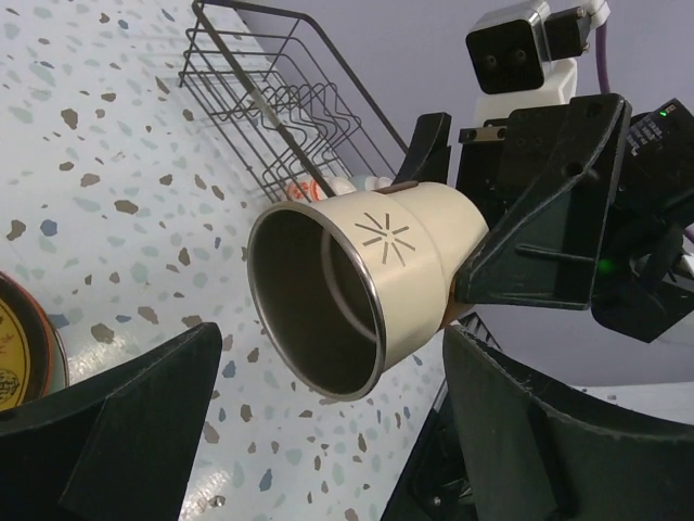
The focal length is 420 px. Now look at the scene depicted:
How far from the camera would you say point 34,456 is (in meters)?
0.06

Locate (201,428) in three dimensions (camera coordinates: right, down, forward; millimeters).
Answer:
(-47, 50, 129)

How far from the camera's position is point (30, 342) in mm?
257

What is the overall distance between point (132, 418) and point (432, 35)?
706 mm

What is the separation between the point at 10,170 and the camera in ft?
1.12

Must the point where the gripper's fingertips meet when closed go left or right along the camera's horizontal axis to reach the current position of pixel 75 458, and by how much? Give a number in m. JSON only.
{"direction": "left", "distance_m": 0.038}

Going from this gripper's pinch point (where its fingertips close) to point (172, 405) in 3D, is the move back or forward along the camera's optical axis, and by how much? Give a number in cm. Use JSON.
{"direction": "back", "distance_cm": 4.1}

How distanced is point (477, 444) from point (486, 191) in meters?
0.18

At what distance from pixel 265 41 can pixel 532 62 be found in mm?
633

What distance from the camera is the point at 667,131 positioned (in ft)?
0.79

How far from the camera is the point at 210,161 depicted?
50.7 centimetres

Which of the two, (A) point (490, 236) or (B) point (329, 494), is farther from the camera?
(B) point (329, 494)

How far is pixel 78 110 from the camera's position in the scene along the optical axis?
1.355ft

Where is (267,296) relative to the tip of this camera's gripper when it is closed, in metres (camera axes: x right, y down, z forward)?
(-0.030, -0.010, 0.039)

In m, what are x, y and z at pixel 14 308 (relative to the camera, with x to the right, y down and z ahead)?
(-0.211, 0.028, 0.260)

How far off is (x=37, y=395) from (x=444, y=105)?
643mm

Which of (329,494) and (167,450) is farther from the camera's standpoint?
(329,494)

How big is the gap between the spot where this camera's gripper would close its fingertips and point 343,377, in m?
0.03

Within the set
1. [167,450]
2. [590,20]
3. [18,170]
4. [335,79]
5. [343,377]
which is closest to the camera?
[167,450]

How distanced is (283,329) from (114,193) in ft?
0.99

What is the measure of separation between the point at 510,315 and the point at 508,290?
63.4 cm

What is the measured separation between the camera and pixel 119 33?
19.72 inches

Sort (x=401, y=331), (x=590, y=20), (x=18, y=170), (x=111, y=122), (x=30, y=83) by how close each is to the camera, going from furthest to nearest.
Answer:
1. (x=111, y=122)
2. (x=30, y=83)
3. (x=18, y=170)
4. (x=590, y=20)
5. (x=401, y=331)

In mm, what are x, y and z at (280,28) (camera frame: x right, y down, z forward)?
(-134, -427, 763)

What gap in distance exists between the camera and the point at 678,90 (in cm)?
53.5

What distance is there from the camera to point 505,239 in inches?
6.79
